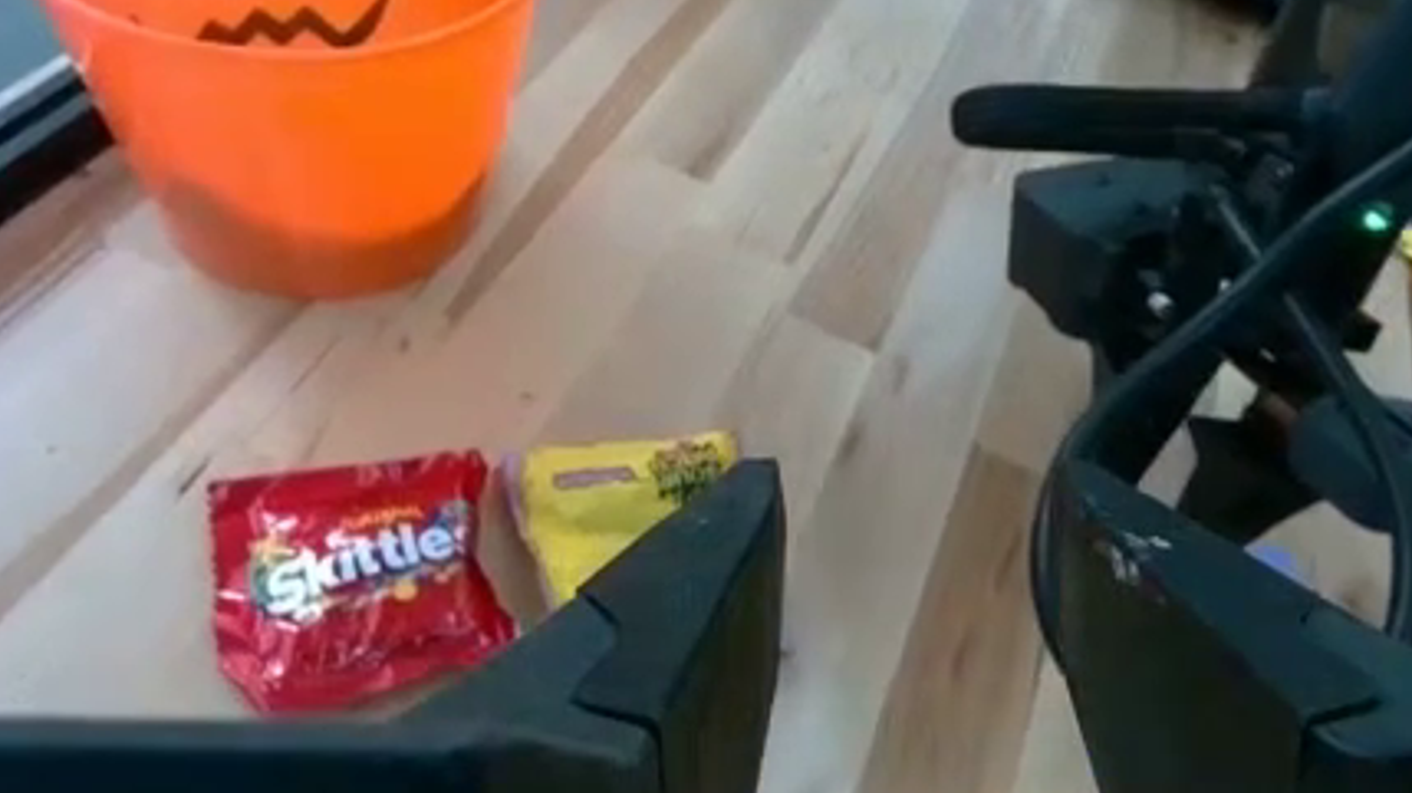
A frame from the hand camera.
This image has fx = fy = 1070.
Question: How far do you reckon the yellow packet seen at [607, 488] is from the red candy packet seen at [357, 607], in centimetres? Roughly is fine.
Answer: Approx. 8 cm.

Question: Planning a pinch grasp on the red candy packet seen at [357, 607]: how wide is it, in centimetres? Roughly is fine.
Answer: Approx. 7 cm.

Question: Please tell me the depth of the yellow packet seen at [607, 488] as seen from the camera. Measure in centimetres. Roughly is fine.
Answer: Approx. 33 cm.

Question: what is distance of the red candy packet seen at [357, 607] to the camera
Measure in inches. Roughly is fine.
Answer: Approx. 11 in.

